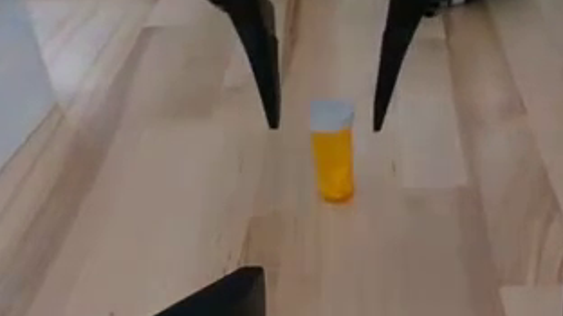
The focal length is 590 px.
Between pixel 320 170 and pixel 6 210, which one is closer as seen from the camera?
pixel 320 170

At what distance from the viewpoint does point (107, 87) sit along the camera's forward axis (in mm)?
515

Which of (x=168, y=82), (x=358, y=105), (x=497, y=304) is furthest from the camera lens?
(x=168, y=82)

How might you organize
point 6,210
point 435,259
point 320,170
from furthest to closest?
1. point 6,210
2. point 320,170
3. point 435,259

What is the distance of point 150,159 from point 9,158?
104 millimetres

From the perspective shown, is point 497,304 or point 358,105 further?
point 358,105

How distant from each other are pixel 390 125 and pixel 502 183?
9.8 cm

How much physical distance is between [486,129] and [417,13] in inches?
5.68

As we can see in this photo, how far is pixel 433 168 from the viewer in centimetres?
38.2

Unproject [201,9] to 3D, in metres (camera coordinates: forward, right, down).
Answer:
(0.612, -0.076, -0.146)

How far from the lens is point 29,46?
47.1 centimetres

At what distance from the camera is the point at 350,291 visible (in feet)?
1.030

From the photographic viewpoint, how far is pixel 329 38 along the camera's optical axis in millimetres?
538

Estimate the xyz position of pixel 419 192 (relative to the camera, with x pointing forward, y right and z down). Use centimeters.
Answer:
(36.7, 8.9, 2.2)

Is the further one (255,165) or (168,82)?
(168,82)

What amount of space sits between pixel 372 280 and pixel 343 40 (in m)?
0.276

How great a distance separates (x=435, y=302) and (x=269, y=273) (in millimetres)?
95

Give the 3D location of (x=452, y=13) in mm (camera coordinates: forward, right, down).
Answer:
(551, 164, -138)

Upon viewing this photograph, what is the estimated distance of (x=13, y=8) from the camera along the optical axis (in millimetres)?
456

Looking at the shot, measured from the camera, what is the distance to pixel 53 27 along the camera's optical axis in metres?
0.617

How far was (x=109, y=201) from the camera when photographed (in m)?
0.401

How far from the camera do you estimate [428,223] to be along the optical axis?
0.346 metres

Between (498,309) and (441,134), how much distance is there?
15.6 cm
